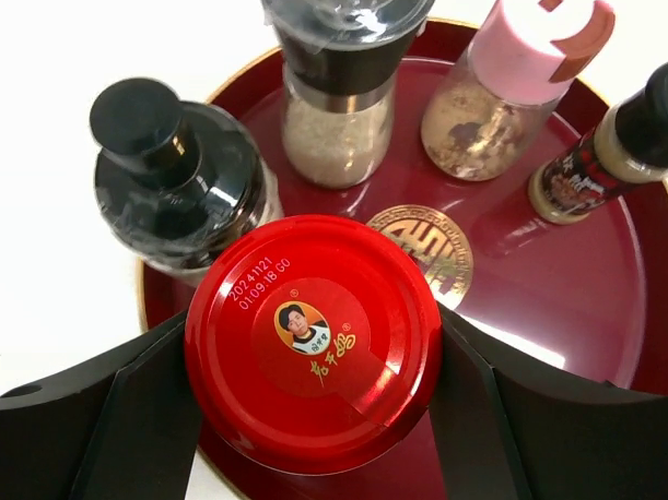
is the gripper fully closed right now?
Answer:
No, its jaws are apart, one on each side of the red lid.
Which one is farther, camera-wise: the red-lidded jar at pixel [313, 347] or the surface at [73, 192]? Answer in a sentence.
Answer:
The surface at [73, 192] is further.
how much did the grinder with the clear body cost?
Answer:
Can't tell, the photo doesn't show what it cost.
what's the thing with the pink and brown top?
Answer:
It's a small clear shaker jar with brownish powder in it.
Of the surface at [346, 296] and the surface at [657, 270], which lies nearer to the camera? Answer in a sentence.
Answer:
The nearer one is the surface at [346, 296].
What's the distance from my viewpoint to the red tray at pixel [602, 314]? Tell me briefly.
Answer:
About 24.9 cm.
